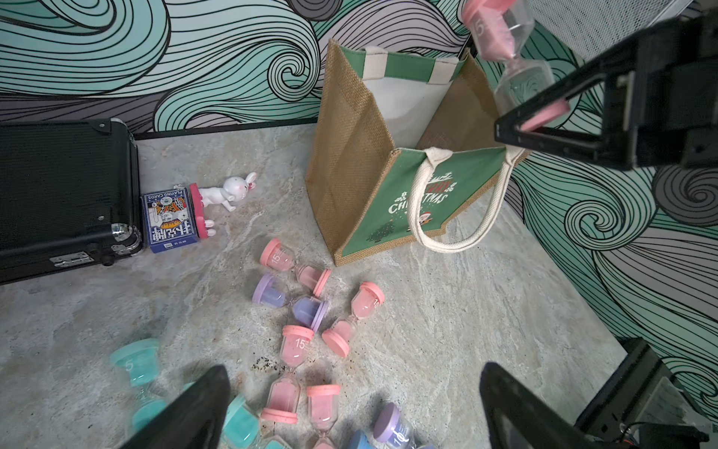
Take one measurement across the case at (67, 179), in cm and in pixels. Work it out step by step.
Real size ≈ 20.2 cm
Edges: (64, 122), (72, 269)
Size in pixels = √((72 - 64)² + (269 - 122)²) = 147 px
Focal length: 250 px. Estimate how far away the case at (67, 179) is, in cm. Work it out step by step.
Distance from the camera = focal length × real size / size in pixels = 250 × 20.2 / 147 = 34.4 cm
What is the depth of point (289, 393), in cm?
30.2
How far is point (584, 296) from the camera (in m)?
0.609
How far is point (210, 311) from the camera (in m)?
0.348
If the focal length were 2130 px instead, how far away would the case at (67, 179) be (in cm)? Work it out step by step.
Distance from the camera = focal length × real size / size in pixels = 2130 × 20.2 / 147 = 292.7 cm
